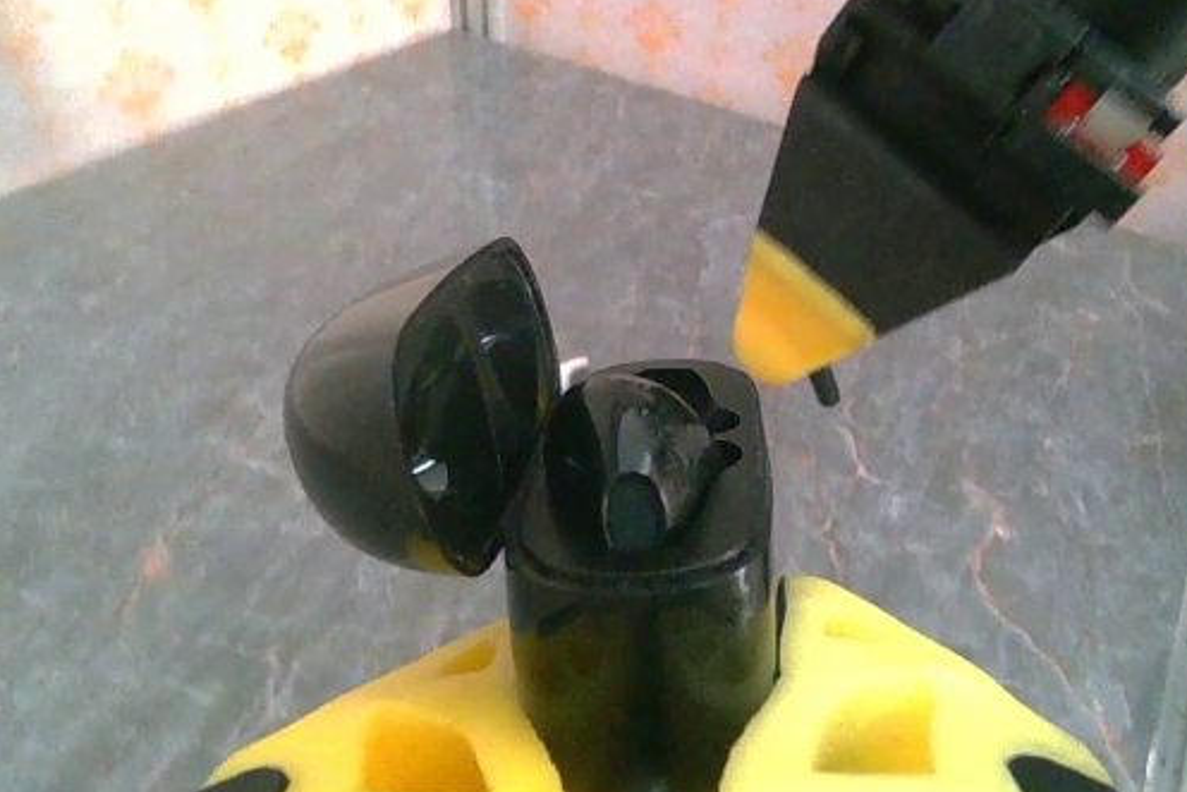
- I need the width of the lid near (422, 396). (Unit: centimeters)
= 2.1
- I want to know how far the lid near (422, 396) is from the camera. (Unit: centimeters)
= 6.8
